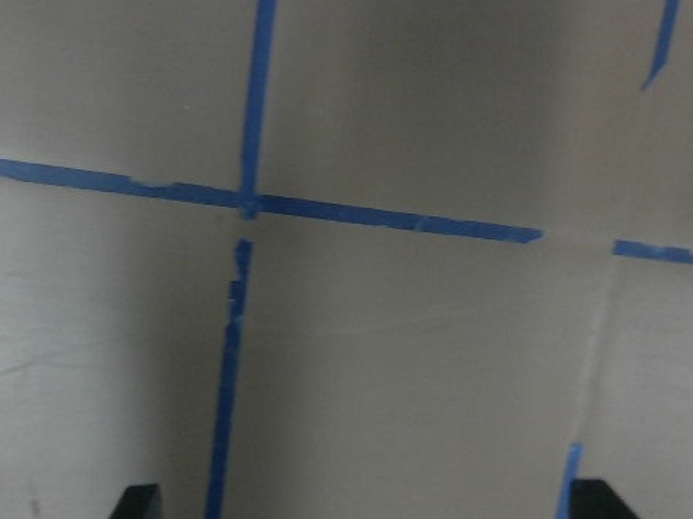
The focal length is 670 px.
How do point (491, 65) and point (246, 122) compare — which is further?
point (491, 65)

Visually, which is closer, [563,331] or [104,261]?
[104,261]

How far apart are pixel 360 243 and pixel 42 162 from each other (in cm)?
18.3

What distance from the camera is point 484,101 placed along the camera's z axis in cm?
39.9

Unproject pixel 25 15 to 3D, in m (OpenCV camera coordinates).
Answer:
(-0.164, -0.125, 0.332)

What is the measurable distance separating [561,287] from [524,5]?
0.175 m

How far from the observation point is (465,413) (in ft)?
1.438

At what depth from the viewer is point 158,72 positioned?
13.87 inches

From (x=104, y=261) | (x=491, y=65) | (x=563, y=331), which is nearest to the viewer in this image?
(x=104, y=261)

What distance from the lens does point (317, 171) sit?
384 millimetres

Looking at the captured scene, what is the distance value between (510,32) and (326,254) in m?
0.168

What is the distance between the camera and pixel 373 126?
1.266 feet

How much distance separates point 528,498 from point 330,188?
0.839 feet

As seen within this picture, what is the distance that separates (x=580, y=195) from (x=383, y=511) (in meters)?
0.239

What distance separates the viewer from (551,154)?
416 mm

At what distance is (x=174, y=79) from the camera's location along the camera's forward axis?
0.355m

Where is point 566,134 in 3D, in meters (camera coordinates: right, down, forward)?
(0.134, -0.077, 0.415)

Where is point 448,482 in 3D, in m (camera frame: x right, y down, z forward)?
(0.067, 0.148, 0.446)

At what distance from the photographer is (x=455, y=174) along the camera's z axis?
40.4 cm

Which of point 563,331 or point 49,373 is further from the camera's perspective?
point 563,331

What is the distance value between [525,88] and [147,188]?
0.229 metres

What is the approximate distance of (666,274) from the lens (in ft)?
1.486

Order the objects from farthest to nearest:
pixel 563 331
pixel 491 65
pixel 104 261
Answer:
pixel 563 331 > pixel 491 65 > pixel 104 261
